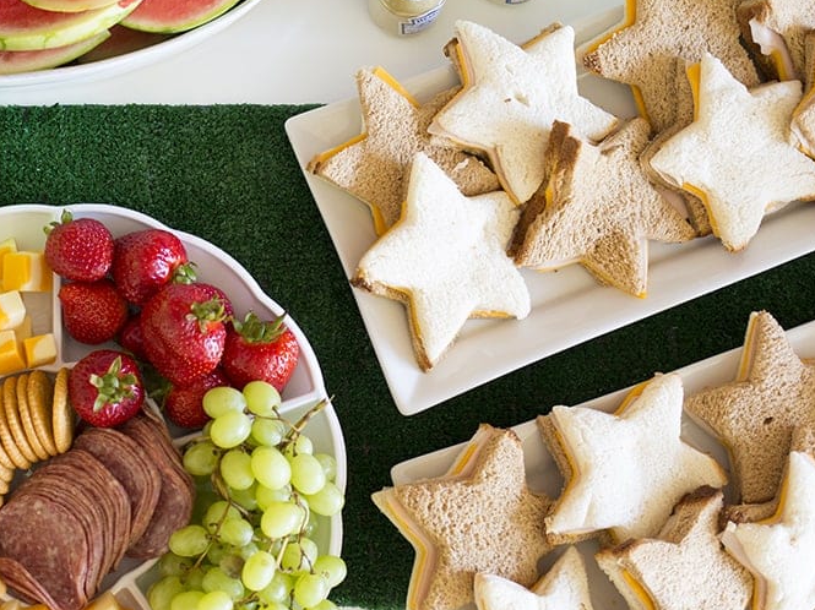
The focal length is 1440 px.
Does a 5 cm opening suffice to grasp the star-shaped sandwich at x=445, y=261 across its width?
=> No
depth from camera for the watermelon slice at x=6, y=59
=> 74.2 cm
Checking: how far is the rectangular white platter at x=575, y=286 from my camera right now?
=> 76.4 cm
